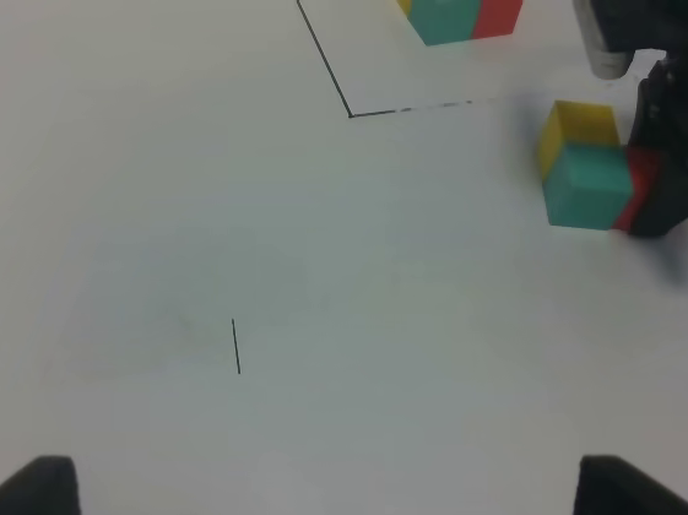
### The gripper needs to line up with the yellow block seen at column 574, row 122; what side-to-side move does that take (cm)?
Should be 17.0cm right.

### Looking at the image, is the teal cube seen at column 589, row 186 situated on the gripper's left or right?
Right, as far as I can tell.

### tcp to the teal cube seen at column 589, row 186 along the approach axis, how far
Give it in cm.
About 35.0cm, forward only.

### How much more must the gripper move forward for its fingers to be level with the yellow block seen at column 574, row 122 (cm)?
39.4cm forward.

